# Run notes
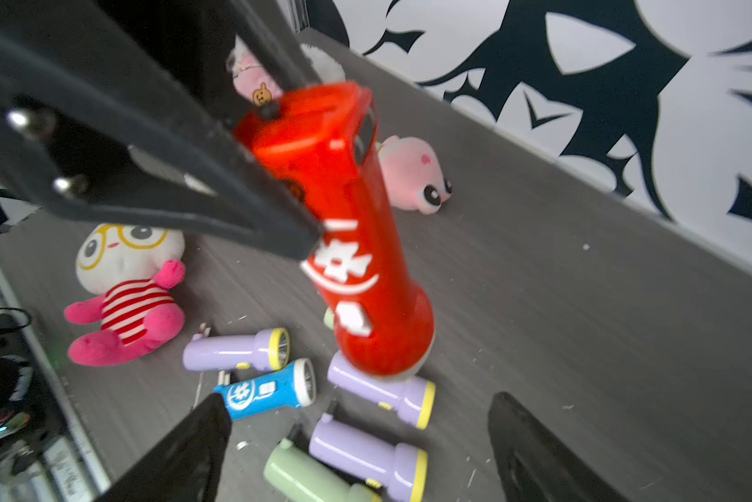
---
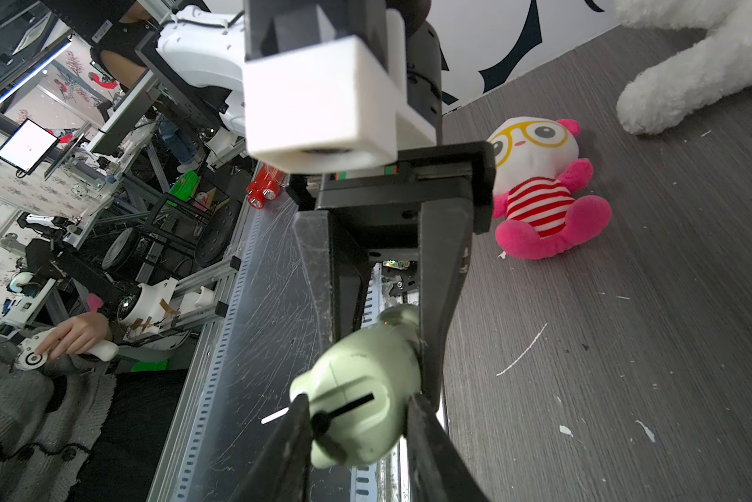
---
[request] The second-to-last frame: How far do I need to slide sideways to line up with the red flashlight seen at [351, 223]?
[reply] Left: 0.2 inches
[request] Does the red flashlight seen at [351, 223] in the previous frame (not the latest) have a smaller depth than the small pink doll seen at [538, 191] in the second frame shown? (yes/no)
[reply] Yes
